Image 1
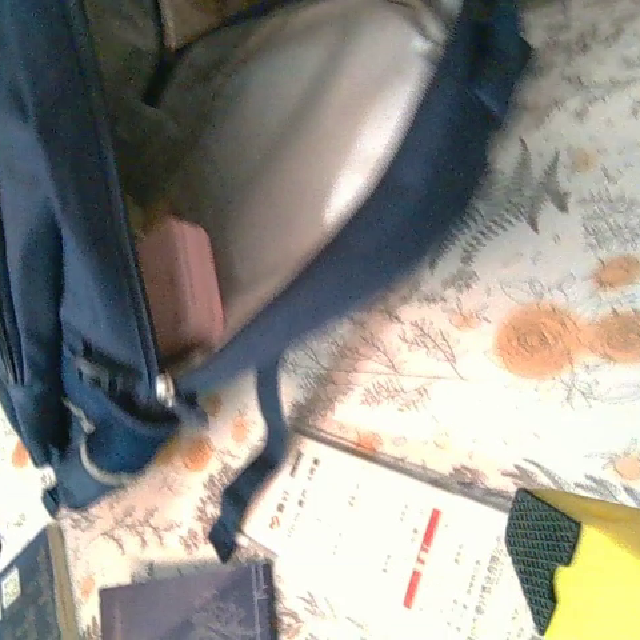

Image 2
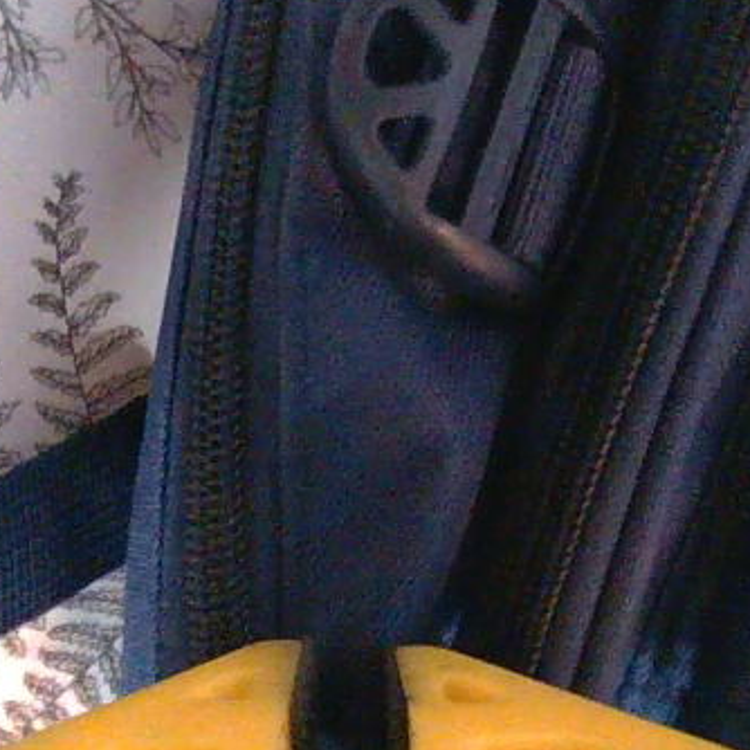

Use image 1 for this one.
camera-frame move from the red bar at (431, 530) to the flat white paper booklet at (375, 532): 3 cm to the left, 1 cm down and 2 cm forward
